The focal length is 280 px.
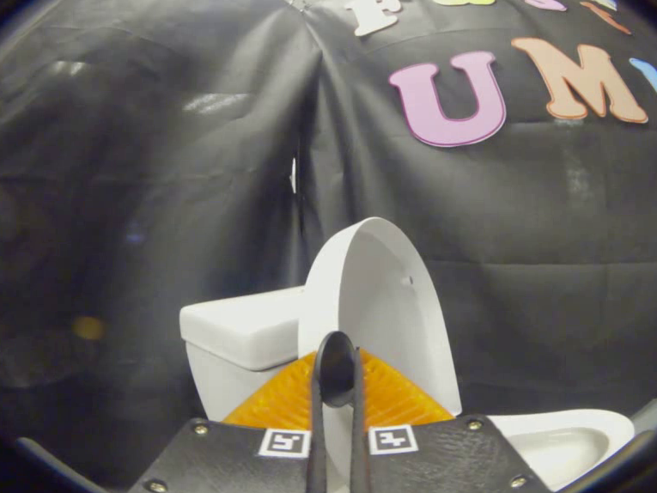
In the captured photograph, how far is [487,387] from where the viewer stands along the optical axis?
558 millimetres

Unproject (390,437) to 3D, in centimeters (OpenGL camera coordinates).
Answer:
(1.7, -6.4, -6.2)

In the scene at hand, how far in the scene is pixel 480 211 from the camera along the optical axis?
60.6 centimetres

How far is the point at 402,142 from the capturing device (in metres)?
0.737

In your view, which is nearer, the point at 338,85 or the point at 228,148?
the point at 228,148

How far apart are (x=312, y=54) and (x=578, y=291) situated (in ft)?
3.787

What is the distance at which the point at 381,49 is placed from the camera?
2.452ft

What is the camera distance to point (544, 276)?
50.0cm

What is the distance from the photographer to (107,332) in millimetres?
359

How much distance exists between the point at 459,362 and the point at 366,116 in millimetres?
866

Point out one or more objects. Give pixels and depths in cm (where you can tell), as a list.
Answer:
- booth wall (125, 183): 41.1 cm
- tank (238, 339): 17.1 cm
- raised toilet lid (383, 303)
- bowl (569, 441)

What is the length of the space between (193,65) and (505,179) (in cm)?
83.3

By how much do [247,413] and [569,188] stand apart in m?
0.732

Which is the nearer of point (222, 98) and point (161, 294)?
point (161, 294)

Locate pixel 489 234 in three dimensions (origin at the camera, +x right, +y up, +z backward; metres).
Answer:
(0.379, 0.032, -0.591)

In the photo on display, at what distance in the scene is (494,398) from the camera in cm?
53.9

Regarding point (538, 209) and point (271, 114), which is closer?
point (538, 209)

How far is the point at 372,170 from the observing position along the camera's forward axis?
78.6 cm
